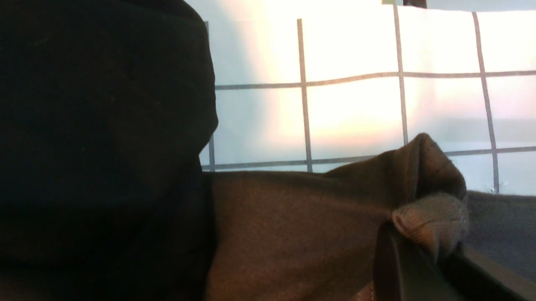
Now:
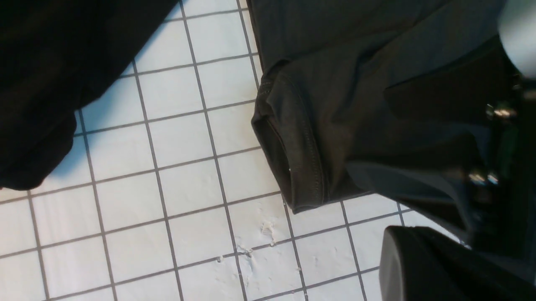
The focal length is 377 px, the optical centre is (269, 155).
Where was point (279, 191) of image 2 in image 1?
out of view
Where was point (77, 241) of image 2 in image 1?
out of view
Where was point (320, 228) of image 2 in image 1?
out of view
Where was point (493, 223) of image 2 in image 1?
out of view
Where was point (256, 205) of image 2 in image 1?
out of view
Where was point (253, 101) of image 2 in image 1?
out of view
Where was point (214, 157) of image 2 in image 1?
out of view
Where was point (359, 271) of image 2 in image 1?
out of view
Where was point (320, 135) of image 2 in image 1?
out of view
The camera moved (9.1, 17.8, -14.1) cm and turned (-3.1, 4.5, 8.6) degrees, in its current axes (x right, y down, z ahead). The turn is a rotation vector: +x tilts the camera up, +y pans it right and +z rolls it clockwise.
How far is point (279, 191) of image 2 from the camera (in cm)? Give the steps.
Match in image 1: out of view, so can't triangulate
Depth ≈ 31.1 cm
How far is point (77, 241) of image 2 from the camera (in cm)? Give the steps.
Match in image 1: out of view, so can't triangulate
Depth ≈ 28.9 cm
